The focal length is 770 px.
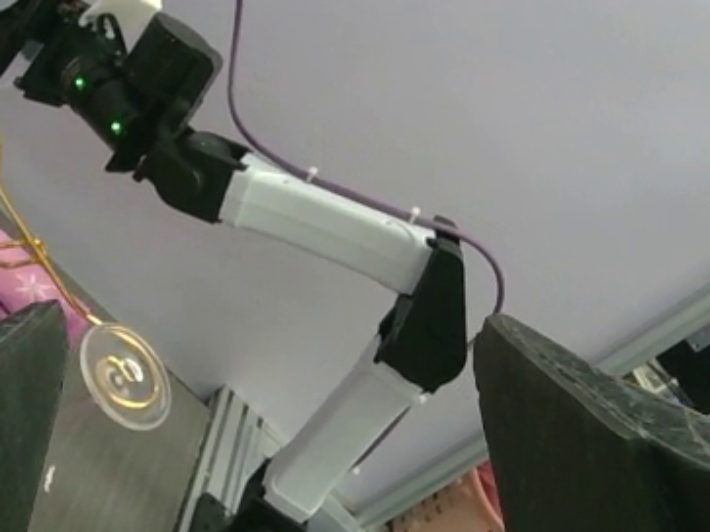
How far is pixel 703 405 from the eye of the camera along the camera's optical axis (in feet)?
3.819

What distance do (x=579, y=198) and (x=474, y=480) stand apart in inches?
17.60

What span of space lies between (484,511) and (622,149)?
1.797ft

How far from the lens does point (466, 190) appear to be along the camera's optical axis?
965 mm

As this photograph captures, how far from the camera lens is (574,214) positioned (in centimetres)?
97.8

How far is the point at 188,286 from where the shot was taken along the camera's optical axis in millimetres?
1022

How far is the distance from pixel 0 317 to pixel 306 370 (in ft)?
1.447

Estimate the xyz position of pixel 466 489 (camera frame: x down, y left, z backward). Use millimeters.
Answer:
(326, -160, -1154)

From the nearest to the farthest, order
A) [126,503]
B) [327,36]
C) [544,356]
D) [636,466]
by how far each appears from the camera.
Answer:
1. [636,466]
2. [544,356]
3. [126,503]
4. [327,36]

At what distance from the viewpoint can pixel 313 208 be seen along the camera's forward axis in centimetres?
64.5

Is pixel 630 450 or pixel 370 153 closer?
pixel 630 450

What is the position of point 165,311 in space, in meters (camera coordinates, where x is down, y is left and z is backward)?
(0.063, 0.261, -1.038)

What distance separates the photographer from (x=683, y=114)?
3.036 feet

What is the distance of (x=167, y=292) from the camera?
1.026 metres

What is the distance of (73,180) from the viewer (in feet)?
3.149

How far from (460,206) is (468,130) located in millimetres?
98

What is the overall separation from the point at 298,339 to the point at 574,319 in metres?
0.365

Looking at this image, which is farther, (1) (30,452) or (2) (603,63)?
(2) (603,63)

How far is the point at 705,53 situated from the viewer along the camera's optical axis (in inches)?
35.28

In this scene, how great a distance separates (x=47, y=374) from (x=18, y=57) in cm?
65.1

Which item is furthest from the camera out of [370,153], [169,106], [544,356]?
[370,153]

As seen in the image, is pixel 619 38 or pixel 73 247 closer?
pixel 619 38

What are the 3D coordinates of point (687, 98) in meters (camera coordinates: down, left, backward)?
(-0.195, -0.384, -0.917)
